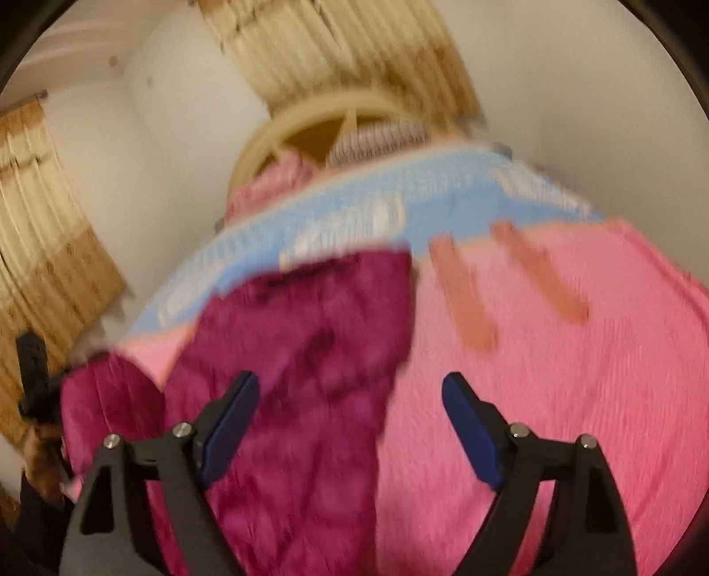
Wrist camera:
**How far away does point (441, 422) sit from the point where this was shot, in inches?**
8.3 inches.

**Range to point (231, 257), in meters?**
0.884 meters.

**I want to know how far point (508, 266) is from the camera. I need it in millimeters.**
325 millimeters.

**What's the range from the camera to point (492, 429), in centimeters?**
6.9 centimeters.

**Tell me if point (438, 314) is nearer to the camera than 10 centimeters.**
No.

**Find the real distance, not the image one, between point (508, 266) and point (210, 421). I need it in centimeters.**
37.8 centimeters.

